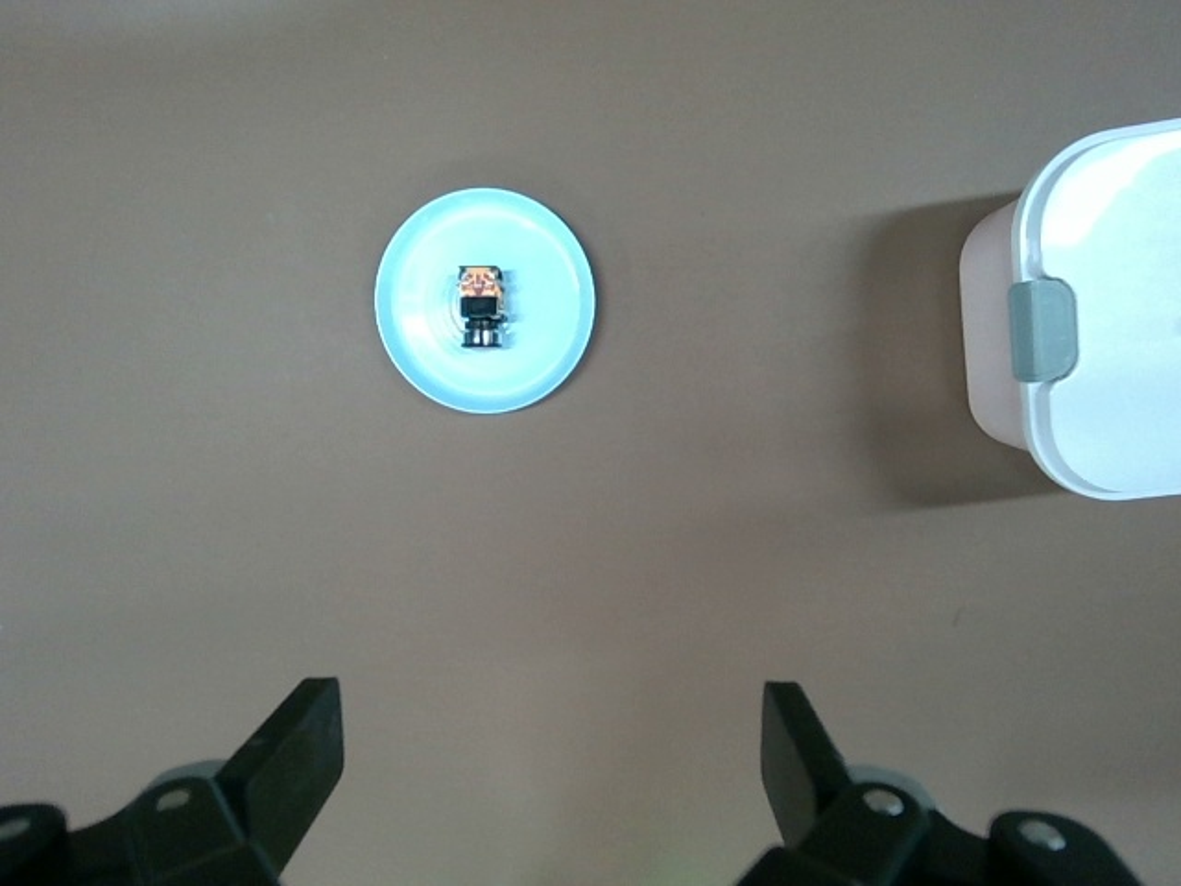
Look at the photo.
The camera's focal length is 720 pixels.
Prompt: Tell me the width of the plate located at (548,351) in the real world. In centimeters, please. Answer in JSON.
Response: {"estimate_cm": 18.5}

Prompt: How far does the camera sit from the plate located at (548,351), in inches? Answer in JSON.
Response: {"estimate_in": 24.0}

